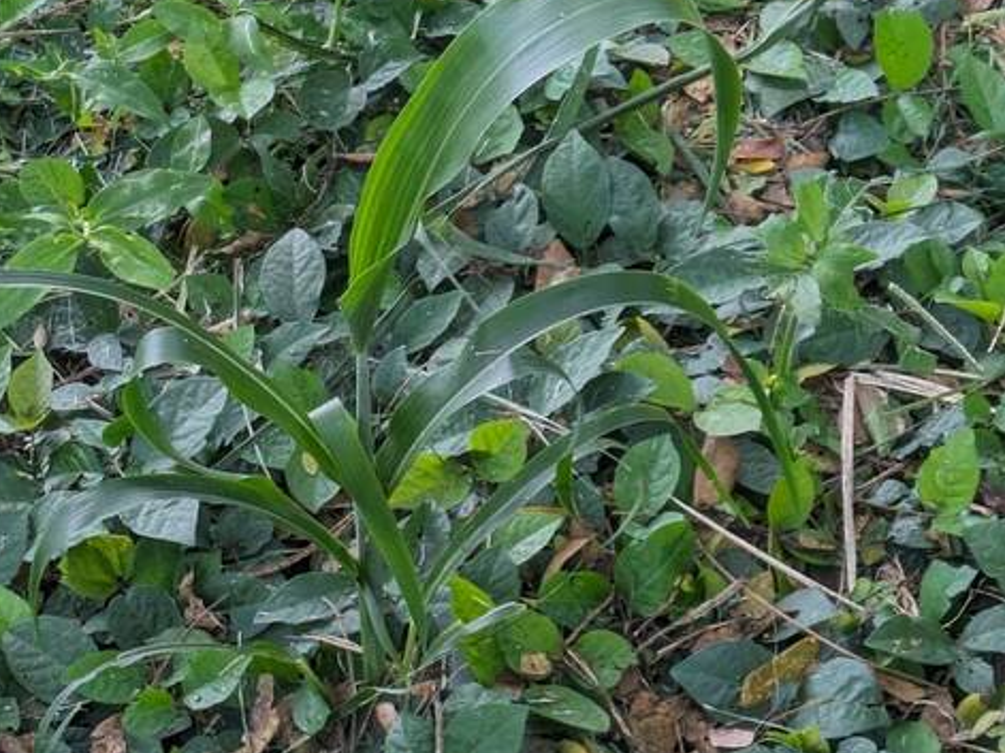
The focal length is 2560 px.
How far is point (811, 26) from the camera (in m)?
1.686
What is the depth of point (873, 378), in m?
1.537
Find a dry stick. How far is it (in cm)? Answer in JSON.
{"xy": [848, 478], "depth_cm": 149.4}
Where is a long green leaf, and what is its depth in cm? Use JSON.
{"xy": [86, 286], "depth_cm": 125.3}
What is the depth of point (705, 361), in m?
1.541
